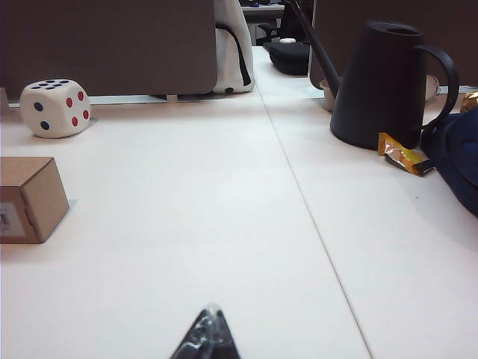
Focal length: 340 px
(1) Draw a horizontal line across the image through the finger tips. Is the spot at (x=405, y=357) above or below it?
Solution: In the image, the spot at (x=405, y=357) is below the finger tips.
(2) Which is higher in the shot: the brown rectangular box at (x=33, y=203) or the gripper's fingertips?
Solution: The brown rectangular box at (x=33, y=203) is higher in the shot.
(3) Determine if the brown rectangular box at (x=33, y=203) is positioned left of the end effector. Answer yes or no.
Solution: Yes.
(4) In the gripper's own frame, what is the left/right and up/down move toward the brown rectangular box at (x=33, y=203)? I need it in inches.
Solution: You'd move 7.8 inches left and 4.4 inches down.
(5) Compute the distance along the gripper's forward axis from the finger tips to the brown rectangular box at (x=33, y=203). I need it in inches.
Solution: I'd say 8.0 inches.
